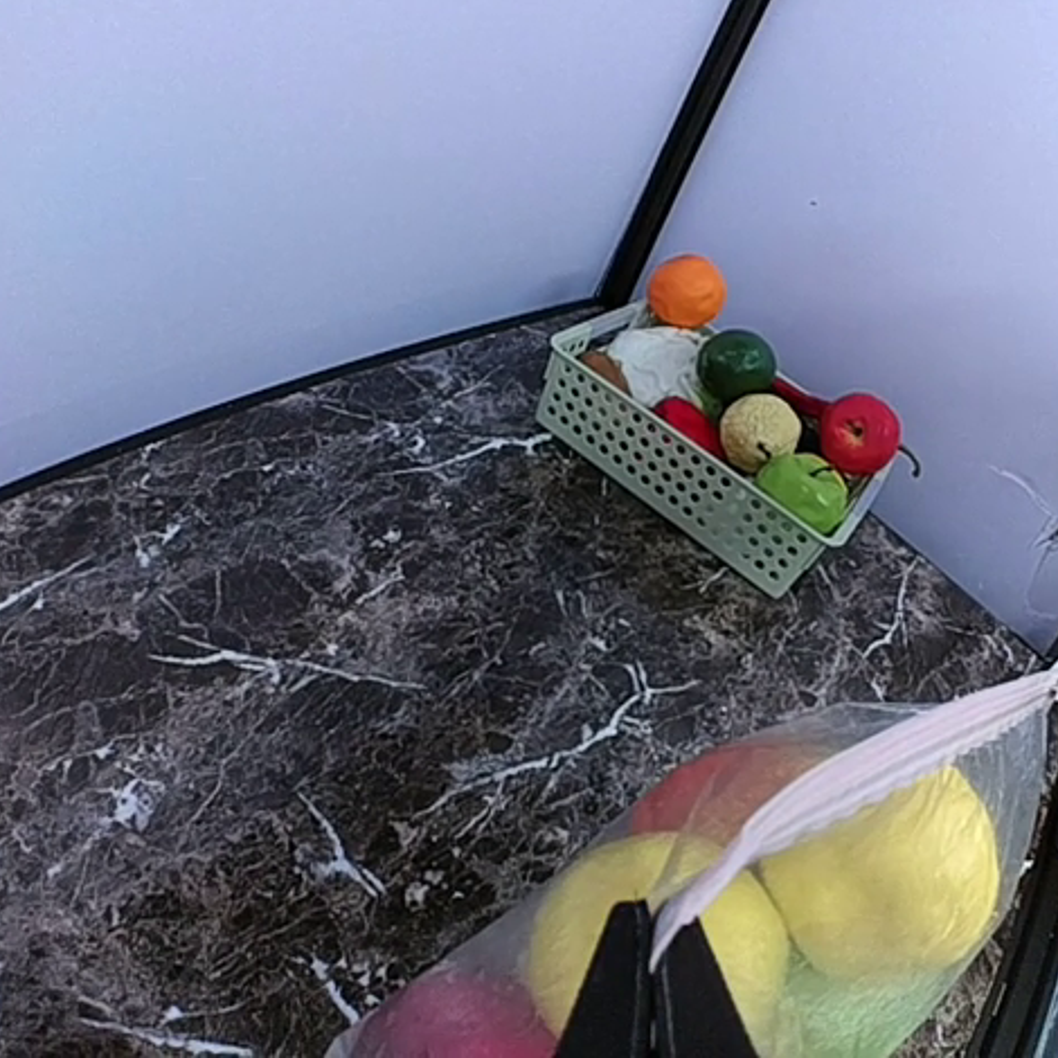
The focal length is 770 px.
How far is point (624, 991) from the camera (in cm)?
6.9
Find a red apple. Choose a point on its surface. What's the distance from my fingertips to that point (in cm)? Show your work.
Where the fingertips would meet: pixel (654, 930), depth: about 9.2 cm
Red apple: pixel (858, 422), depth: about 66.3 cm
Forward = object depth - fingertip depth = 66.3 - 9.2 = 57.1 cm
Right of the fingertips: about 19.6 cm
Down from the fingertips: about -14.2 cm
Straight-line distance = sqrt(forward^2 + right^2 + down^2) = sqrt(57.1^2 + 19.6^2 + (-14.2)^2) = 62.0 cm
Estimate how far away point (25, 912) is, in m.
0.258
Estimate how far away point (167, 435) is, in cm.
50.3
